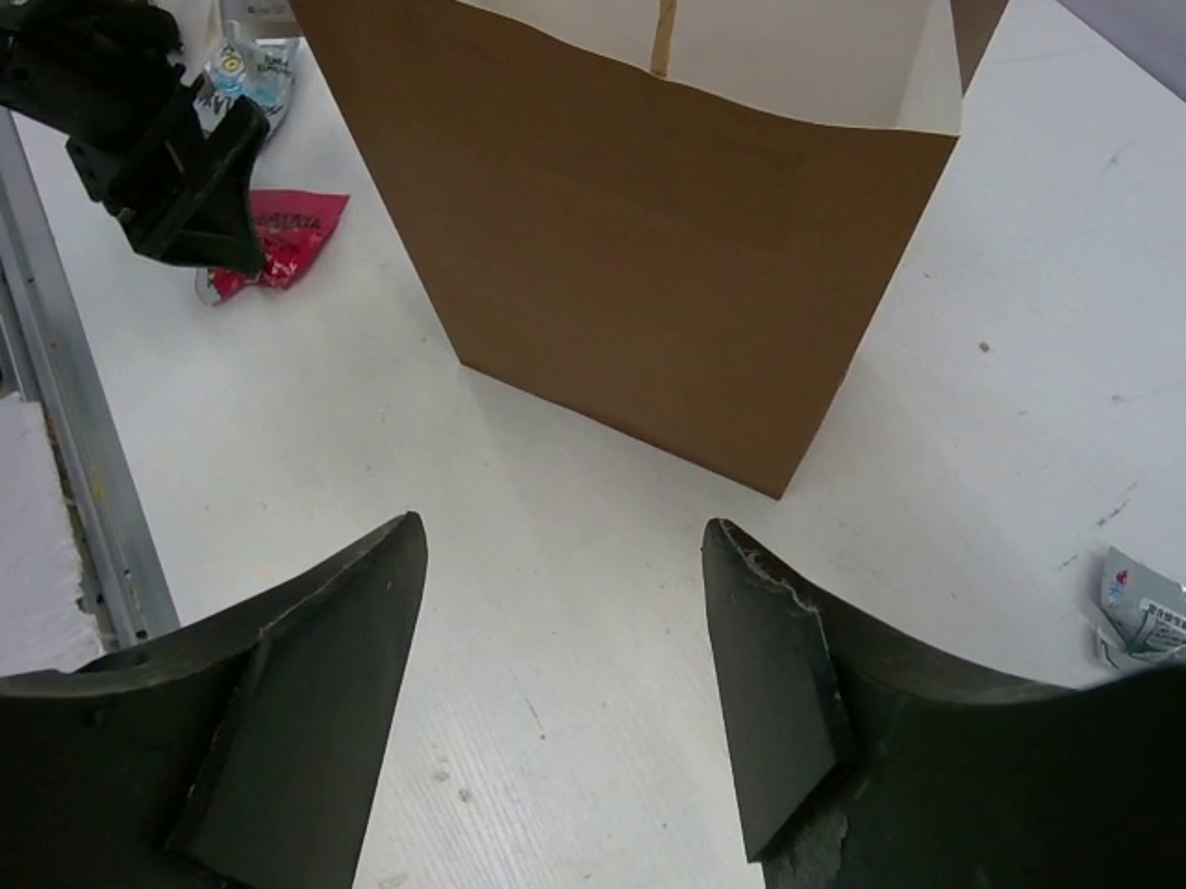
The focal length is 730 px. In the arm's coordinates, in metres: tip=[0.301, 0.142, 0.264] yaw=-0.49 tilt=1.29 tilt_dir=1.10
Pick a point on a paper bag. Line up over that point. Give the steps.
Paper bag: at (660, 250)
Spot straight below the gripper: (621, 672)
Offset right in the image ≈ 0.024 m
Offset up in the image ≈ 0.109 m
Image right, in the arm's axes = (cos(yaw), sin(yaw)) = (cos(-0.49), sin(-0.49)) = (0.882, -0.471)
Image up, in the arm's axes = (-sin(yaw), cos(yaw)) = (0.471, 0.882)
Move = offset right × image right + offset up × image up = 0.024 × (0.882, -0.471) + 0.109 × (0.471, 0.882) = (0.073, 0.085) m
New position = tip + move = (0.301, 0.142) + (0.073, 0.085) = (0.374, 0.227) m
Length of the move = √(0.073² + 0.085²) = 0.112 m
Lined up before the move (within 0.02 m)? 0.112 ≥ 0.02, so no
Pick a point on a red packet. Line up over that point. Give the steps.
Red packet: at (293, 221)
Spot straight below the gripper: (621, 672)
Offset right in the image ≈ -0.224 m
Offset up in the image ≈ 0.301 m
Image right, in the arm's axes = (cos(yaw), sin(yaw)) = (cos(-0.49), sin(-0.49)) = (0.882, -0.471)
Image up, in the arm's axes = (-sin(yaw), cos(yaw)) = (0.471, 0.882)
Move = offset right × image right + offset up × image up = -0.224 × (0.882, -0.471) + 0.301 × (0.471, 0.882) = (-0.056, 0.371) m
New position = tip + move = (0.301, 0.142) + (-0.056, 0.371) = (0.245, 0.513) m
Length of the move = √((-0.056)² + 0.371²) = 0.375 m
Lined up before the move (within 0.02 m)? 0.375 ≥ 0.02, so no
